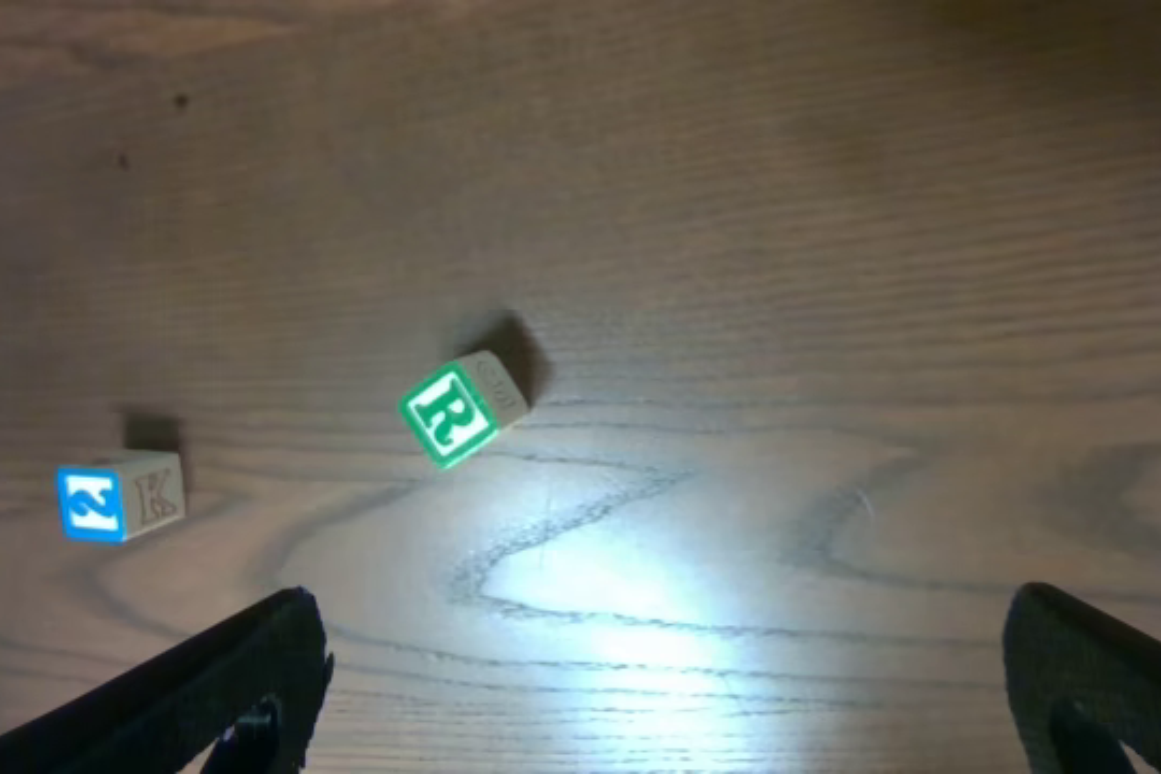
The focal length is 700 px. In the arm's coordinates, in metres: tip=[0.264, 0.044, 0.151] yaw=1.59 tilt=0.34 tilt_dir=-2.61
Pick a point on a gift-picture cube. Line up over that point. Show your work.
Gift-picture cube: pixel (123, 497)
Going straight down, the gripper lands at: (733, 421)
Offset right in the picture ~ -0.239 m
Offset up in the picture ~ -0.034 m
Picture right, in the arm's axes = (cos(yaw), sin(yaw)) = (cos(1.59), sin(1.59)) = (-0.019, 1.000)
Picture up, in the arm's axes = (-sin(yaw), cos(yaw)) = (-1.000, -0.019)
Move = offset right * picture right + offset up * picture up = -0.239 * (-0.019, 1.000) + (-0.034) * (-1.000, -0.019) = (0.039, -0.238) m
Target = tip + move = (0.264, 0.044) + (0.039, -0.238) = (0.303, -0.194) m
Distance to move = sqrt(0.039**2 + (-0.238)**2) = 0.241 m
Lined up before moving (within 0.02 m)? 0.241 >= 0.02, so no
